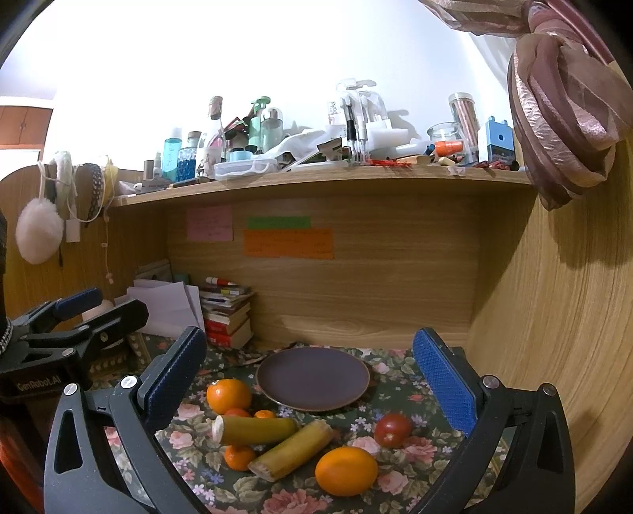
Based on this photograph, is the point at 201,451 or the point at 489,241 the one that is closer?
the point at 201,451

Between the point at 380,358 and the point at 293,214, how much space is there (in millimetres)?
356

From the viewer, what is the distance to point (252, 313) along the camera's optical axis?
1.898ft

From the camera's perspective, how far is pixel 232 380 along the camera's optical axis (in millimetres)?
311

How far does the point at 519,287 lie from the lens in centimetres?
26.0

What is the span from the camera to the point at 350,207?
47.9cm

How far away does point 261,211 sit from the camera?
0.528m

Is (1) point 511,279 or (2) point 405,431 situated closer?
(2) point 405,431

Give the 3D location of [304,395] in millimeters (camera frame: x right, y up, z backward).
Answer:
(-10, -215, -355)

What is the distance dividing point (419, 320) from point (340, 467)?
37.7 centimetres

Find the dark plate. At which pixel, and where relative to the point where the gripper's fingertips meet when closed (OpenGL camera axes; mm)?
[313, 378], offset (4, -172, -273)

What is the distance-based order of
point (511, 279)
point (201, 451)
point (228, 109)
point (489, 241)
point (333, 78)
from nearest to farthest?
point (201, 451) → point (511, 279) → point (489, 241) → point (333, 78) → point (228, 109)

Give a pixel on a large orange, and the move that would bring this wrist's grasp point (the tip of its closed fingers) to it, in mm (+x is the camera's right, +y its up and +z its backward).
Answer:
[346, 471], offset (33, -162, -37)

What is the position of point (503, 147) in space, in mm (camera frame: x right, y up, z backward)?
(283, 169, -245)

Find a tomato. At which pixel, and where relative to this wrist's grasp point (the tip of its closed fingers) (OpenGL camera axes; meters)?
(393,430), offset (0.099, -0.166, -0.102)

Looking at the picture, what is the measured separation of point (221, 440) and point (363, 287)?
1.289 feet

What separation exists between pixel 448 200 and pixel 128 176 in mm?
714

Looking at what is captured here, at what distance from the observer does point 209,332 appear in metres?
0.494

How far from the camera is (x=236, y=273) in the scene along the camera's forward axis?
1.874 feet

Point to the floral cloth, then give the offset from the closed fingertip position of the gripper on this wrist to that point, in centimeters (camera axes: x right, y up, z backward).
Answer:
[400, 392], offset (15.0, -18.1, -21.9)

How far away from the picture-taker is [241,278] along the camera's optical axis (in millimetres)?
570
